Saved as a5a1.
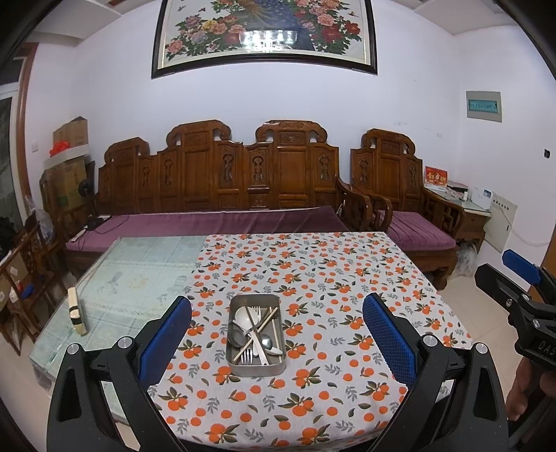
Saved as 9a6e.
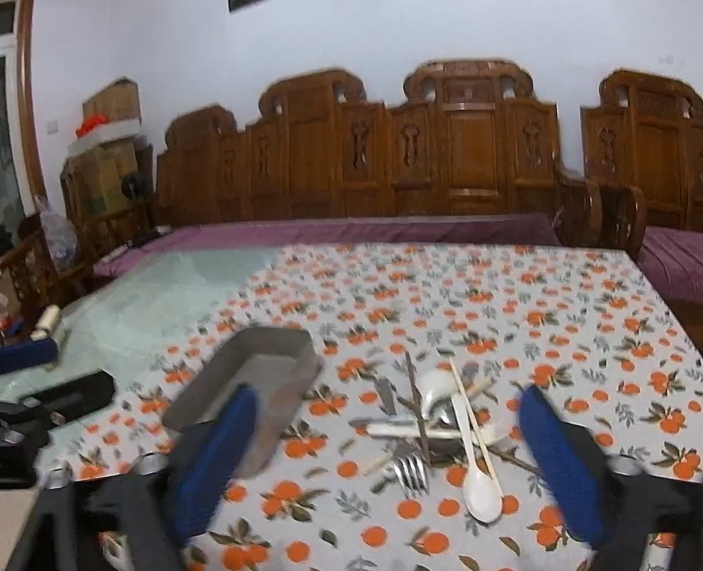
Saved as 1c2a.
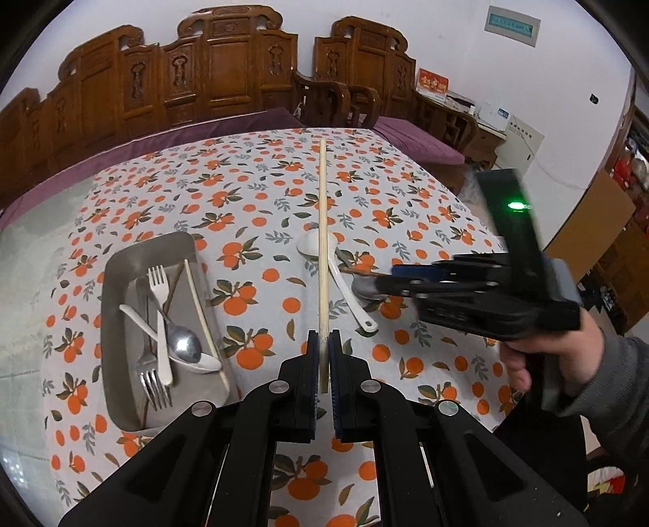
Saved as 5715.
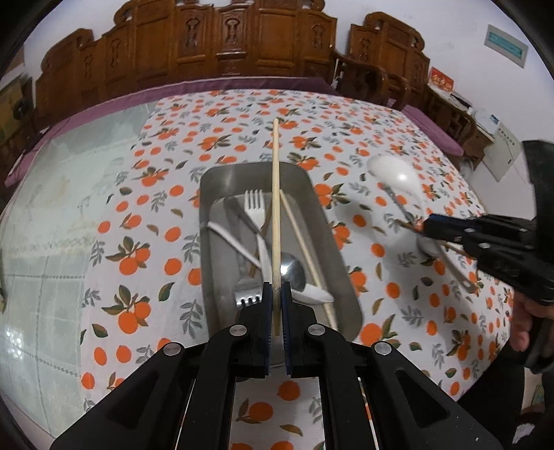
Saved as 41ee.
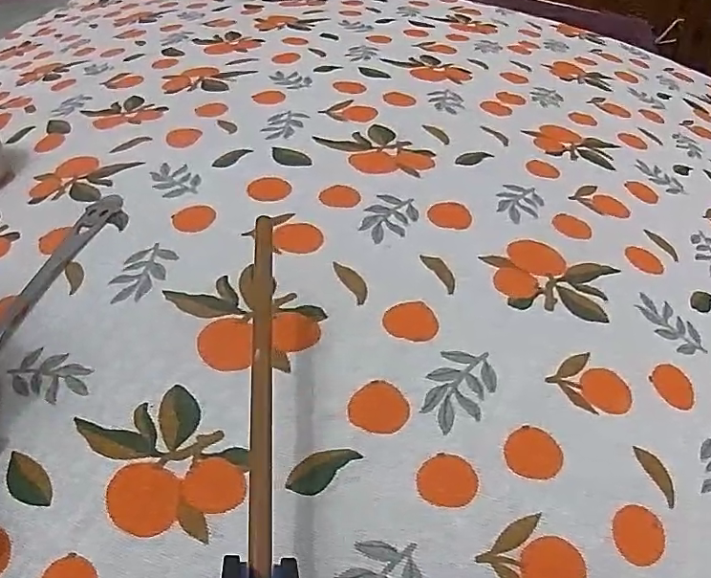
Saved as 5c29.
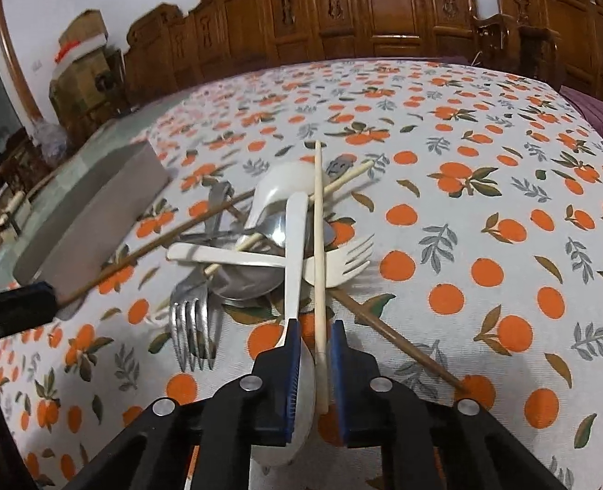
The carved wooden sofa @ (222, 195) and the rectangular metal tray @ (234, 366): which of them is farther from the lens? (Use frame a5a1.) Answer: carved wooden sofa
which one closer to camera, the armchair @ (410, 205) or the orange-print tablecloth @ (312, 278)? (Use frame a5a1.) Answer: orange-print tablecloth
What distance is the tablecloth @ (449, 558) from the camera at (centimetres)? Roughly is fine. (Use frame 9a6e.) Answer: 23
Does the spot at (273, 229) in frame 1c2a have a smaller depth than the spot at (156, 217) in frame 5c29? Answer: no
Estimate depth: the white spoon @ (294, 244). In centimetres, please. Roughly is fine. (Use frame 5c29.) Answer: 16
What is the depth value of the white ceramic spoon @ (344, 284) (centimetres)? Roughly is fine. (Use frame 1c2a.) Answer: 31
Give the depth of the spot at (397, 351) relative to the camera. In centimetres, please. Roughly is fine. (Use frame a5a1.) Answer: 7
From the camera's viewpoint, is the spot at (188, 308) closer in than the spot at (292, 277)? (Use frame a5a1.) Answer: yes
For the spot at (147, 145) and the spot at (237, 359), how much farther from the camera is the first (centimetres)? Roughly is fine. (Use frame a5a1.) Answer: 99
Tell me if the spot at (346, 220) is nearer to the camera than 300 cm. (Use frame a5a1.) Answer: yes
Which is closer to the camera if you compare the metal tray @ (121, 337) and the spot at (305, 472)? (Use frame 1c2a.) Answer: spot at (305, 472)
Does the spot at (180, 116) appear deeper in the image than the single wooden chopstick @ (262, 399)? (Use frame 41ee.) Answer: yes
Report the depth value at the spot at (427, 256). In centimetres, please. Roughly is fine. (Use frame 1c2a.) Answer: 37
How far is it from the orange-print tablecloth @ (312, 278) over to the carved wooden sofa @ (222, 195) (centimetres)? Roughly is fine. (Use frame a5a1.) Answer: 108
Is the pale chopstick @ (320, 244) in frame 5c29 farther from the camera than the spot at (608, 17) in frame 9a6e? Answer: no
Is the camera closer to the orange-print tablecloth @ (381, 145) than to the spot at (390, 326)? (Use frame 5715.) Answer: no
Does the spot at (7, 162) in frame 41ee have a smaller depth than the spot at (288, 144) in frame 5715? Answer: yes
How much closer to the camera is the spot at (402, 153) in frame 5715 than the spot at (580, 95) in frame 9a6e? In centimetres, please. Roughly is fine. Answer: 70
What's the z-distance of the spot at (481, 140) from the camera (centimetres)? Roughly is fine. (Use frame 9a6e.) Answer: 129
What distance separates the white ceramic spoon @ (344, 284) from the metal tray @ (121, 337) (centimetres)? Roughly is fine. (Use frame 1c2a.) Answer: 28
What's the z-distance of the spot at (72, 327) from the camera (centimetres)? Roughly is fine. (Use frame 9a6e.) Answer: 72
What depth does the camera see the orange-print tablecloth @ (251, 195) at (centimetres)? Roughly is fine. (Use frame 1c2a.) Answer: 40
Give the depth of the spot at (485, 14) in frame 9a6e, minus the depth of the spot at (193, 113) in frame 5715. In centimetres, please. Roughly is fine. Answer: 71
